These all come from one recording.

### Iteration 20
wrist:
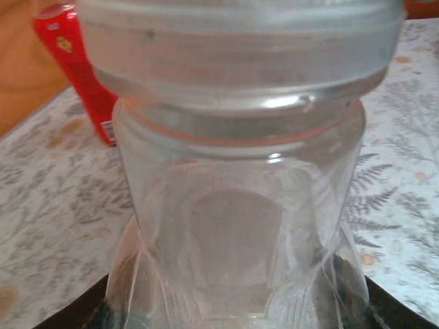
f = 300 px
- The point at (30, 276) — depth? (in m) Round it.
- I'd say 0.29 m.
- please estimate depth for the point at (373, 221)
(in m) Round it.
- I'd say 0.25 m.

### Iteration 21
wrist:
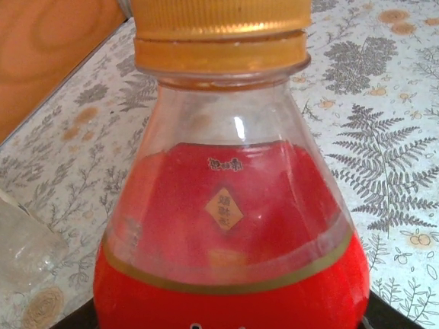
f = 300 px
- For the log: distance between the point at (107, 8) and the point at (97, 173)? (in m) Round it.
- Somewhere around 0.52 m.
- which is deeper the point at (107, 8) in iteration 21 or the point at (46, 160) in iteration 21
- The point at (107, 8) in iteration 21 is further away.
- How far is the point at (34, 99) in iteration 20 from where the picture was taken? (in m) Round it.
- It's roughly 0.60 m from the lens.
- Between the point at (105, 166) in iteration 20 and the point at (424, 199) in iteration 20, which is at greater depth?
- The point at (105, 166) in iteration 20 lies farther out.
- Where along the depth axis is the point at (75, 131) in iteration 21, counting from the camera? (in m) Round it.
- The depth is 0.45 m.
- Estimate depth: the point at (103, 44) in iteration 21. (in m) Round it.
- The point at (103, 44) in iteration 21 sits about 0.65 m away.
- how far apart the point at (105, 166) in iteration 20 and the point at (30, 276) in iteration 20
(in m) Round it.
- Roughly 0.15 m.
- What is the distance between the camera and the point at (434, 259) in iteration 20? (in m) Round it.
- About 0.21 m.
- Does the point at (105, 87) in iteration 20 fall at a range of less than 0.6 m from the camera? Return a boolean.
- True
